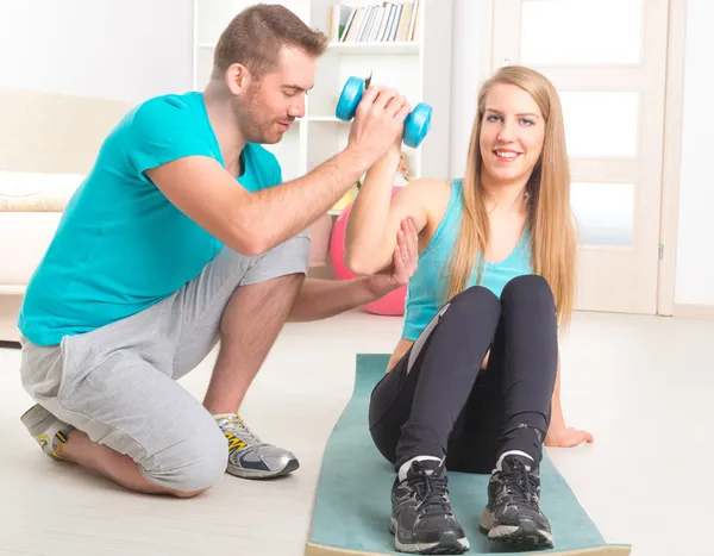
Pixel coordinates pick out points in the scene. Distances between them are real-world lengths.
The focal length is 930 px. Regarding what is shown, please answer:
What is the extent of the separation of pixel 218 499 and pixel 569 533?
0.64m

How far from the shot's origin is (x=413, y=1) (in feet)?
17.0

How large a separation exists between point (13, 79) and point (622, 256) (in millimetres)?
3238

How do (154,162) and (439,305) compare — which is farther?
(439,305)

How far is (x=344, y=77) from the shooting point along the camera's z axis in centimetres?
560

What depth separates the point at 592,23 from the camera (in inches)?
199

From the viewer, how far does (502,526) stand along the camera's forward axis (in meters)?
1.43

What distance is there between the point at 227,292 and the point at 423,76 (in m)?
3.36

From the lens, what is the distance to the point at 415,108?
5.45 feet

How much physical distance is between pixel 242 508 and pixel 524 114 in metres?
0.98

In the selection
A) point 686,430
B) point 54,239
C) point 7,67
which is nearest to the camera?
point 54,239

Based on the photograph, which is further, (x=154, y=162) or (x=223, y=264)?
(x=223, y=264)

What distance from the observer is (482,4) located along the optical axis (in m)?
5.29

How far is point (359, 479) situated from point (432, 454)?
413 mm

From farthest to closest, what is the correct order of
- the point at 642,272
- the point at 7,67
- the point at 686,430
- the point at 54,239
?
the point at 642,272 → the point at 7,67 → the point at 686,430 → the point at 54,239

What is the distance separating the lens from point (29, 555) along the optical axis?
144 centimetres

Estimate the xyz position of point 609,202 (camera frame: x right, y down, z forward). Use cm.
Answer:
(138, -41, 510)

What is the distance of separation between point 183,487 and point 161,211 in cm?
51

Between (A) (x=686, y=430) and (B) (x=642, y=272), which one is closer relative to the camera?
(A) (x=686, y=430)

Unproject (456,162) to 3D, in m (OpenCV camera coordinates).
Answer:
(0.58, -0.67, 5.43)

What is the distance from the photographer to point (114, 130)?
5.71ft

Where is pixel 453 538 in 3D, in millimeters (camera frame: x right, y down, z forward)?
(144, 387, 1388)

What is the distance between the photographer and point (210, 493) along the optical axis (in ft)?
5.80
